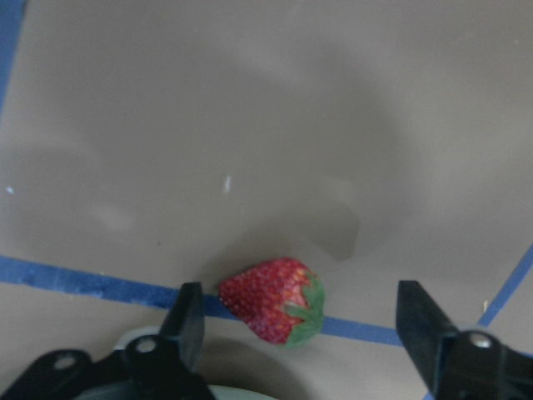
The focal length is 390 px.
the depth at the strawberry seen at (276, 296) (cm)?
12.9
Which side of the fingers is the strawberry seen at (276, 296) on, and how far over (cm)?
1.0 left
